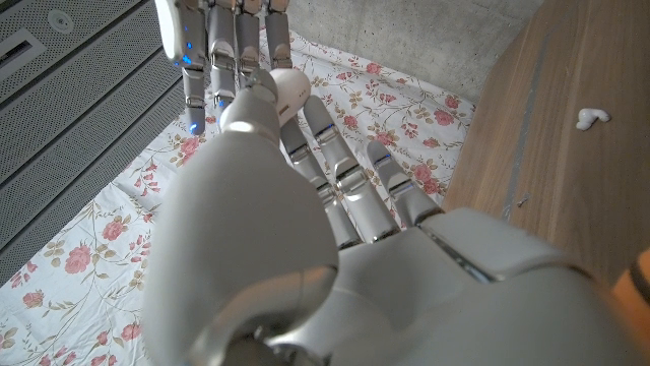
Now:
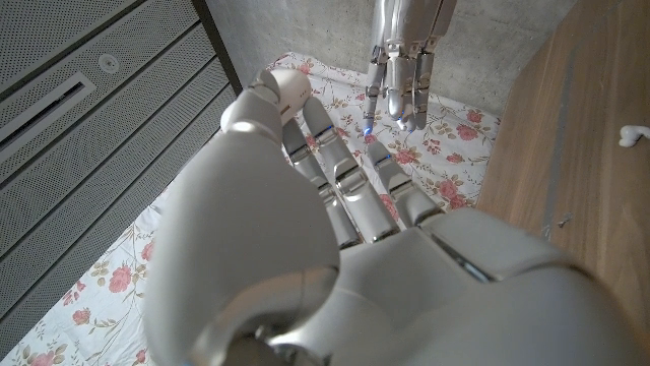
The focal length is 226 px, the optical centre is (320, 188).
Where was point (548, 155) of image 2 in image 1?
[515, 139]
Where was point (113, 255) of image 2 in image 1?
[69, 234]
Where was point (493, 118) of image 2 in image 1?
[469, 104]
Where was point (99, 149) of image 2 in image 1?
[54, 120]
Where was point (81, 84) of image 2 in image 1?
[28, 44]
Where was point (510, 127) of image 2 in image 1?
[483, 113]
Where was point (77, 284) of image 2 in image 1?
[27, 264]
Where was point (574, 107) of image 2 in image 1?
[541, 92]
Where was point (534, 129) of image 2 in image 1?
[505, 115]
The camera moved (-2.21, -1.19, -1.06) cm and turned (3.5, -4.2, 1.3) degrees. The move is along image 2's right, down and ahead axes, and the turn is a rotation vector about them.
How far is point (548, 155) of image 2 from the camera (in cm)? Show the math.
Same point in image 1: (515, 139)
Lens distortion: small
With the camera's turn undone = (515, 139) rotated by (-3.5, 4.2, -1.3) degrees = (542, 146)
Disparity in y = 146 - 155 = -9 px, too small to triangulate
Estimated depth ≈ 40.2 cm
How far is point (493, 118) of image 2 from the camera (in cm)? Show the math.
Same point in image 1: (469, 104)
Lens distortion: small, but non-square pixels can throw off triangulation
Estimated depth ≈ 78.2 cm
